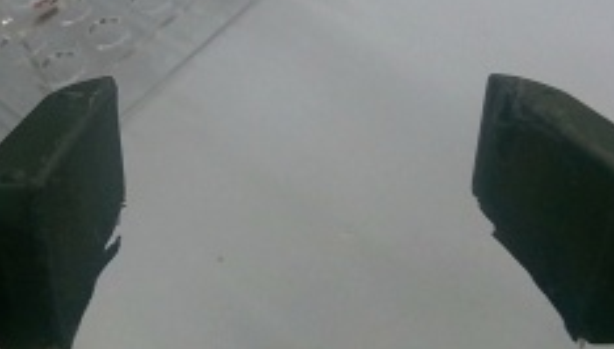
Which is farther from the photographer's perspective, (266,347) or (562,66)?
(562,66)

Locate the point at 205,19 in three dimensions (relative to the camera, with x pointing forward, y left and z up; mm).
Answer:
(258, 47, 72)

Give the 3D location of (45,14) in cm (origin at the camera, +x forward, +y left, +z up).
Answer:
(17.3, 8.4, 5.1)

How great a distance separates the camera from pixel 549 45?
0.257 m

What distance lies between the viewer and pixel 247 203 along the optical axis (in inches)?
8.41

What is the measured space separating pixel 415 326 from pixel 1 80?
8.02 inches

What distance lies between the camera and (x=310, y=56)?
25.3cm

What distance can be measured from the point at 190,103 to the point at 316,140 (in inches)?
2.23

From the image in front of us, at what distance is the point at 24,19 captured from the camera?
0.563 feet

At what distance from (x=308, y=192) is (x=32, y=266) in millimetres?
150

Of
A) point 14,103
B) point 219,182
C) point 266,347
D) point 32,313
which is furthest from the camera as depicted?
point 14,103

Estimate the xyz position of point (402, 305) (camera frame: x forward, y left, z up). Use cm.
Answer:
(19.4, -3.1, -4.2)

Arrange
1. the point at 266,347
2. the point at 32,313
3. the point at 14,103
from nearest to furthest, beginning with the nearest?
the point at 32,313, the point at 266,347, the point at 14,103

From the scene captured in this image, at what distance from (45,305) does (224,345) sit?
0.121m

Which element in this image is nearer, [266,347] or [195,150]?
[266,347]

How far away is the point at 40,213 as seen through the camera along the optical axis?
6.8 centimetres

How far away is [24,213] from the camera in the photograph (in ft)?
0.220

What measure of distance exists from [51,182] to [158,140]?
0.162m

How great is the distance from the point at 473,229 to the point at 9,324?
0.549ft

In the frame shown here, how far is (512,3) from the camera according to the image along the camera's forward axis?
0.272 m

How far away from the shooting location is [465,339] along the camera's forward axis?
0.617ft

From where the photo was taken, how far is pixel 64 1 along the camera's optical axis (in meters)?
0.176

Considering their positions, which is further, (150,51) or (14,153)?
(150,51)
